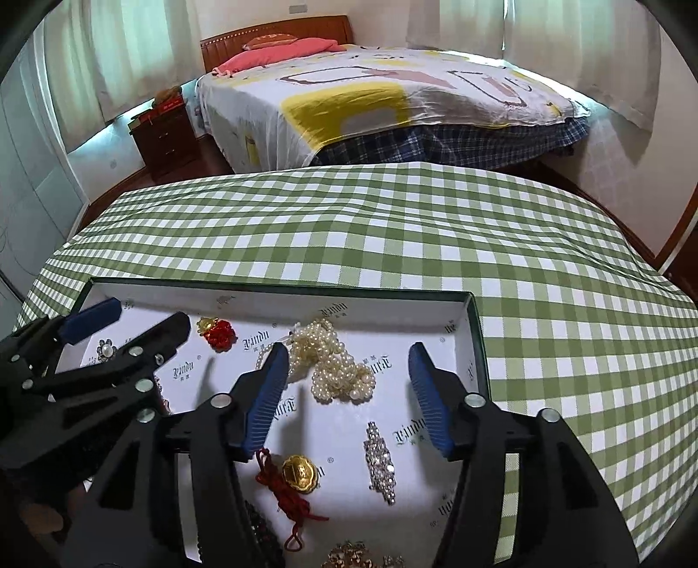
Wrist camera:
Seen from the camera, of the wooden nightstand at (163, 131) and the point at (480, 192) the further one is the wooden nightstand at (163, 131).
The estimated depth of the rhinestone bar clip at (380, 456) from the camera is 116 mm.
Measured from the camera, the point at (211, 115) is 984 mm away.
Between the point at (419, 167) and the bed at (392, 100), the one lying at greater depth is the bed at (392, 100).
The difference in camera distance, the point at (429, 125) minus the point at (172, 195), is 71 mm.
Taking depth into account, the rhinestone bar clip at (380, 456) and the bed at (392, 100) are 467 mm apart.
From where the picture was taken, the point at (387, 109) is about 376 mm away.
The image puts the point at (335, 131) at a depth of 365 mm.
